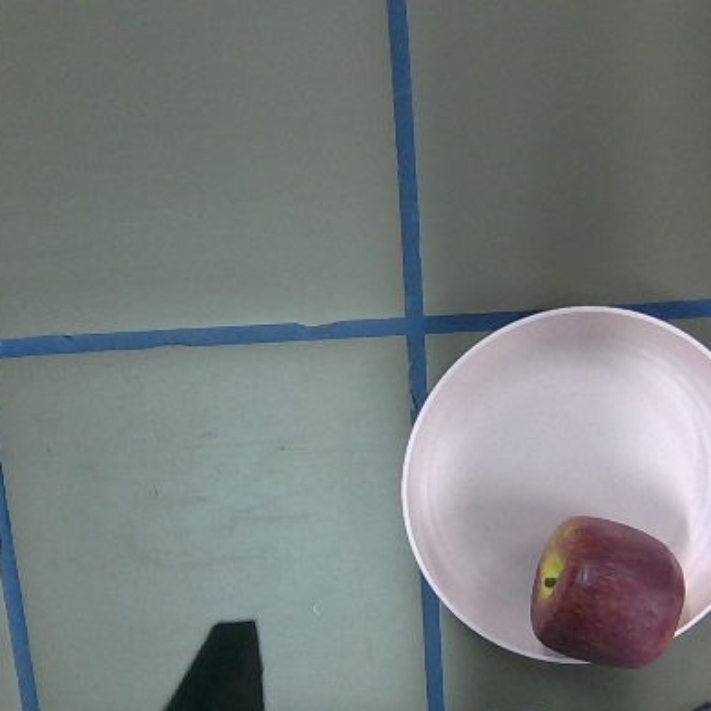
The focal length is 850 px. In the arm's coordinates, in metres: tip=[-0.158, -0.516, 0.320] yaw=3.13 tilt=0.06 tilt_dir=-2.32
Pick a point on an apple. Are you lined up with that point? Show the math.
Apple: pixel (607, 587)
Spot straight below the gripper: (464, 415)
Error right in the image: about 0.066 m
Error up in the image: about -0.076 m
Image right, in the arm's axes = (cos(yaw), sin(yaw)) = (cos(3.13), sin(3.13)) = (-1.000, 0.012)
Image up, in the arm's axes = (-sin(yaw), cos(yaw)) = (-0.012, -1.000)
Move = error right * image right + error up * image up = 0.066 * (-1.000, 0.012) + (-0.076) * (-0.012, -1.000) = (-0.065, 0.077) m
New position = tip + move = (-0.158, -0.516) + (-0.065, 0.077) = (-0.223, -0.439) m
Distance to move = sqrt((-0.065)^2 + 0.077^2) = 0.101 m
Lined up (within 0.02 m)? 0.101 >= 0.02, so no
